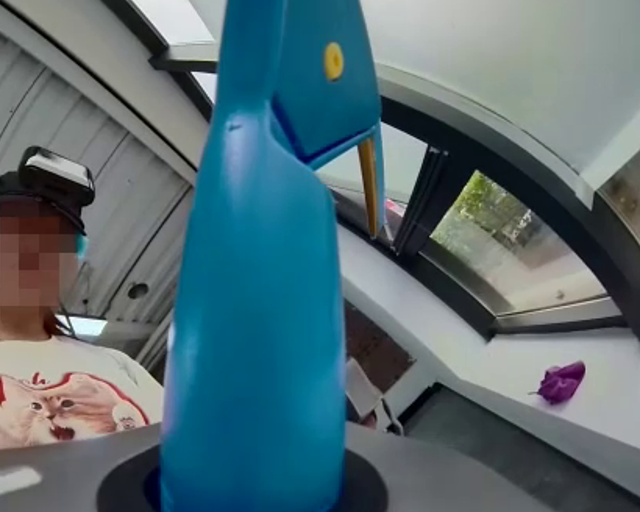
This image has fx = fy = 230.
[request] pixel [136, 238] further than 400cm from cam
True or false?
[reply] False
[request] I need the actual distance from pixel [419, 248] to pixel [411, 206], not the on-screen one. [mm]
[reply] Approx. 357mm
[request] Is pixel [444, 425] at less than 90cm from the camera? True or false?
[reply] False
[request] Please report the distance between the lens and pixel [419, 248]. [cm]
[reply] Approx. 119.7cm
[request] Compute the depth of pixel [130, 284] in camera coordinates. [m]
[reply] Approx. 1.876m
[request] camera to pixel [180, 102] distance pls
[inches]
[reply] Approx. 49.7in
